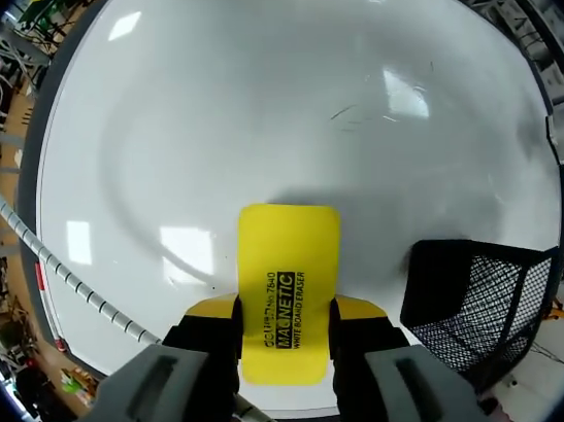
(1) How far does the yellow eraser at column 288, row 261 sit from point column 243, row 272? (in mm)
Solution: 20mm.
(2) Estimate depth: the yellow eraser at column 288, row 261. (in mm)
Solution: 95mm.
(3) Estimate depth: point column 343, row 198. (in mm)
Solution: 139mm.
(4) What's the camera depth reading for point column 407, row 329? (in mm)
Solution: 139mm.
(5) Q: distance between point column 387, row 184 and point column 180, row 315? (in mm)
Solution: 180mm.
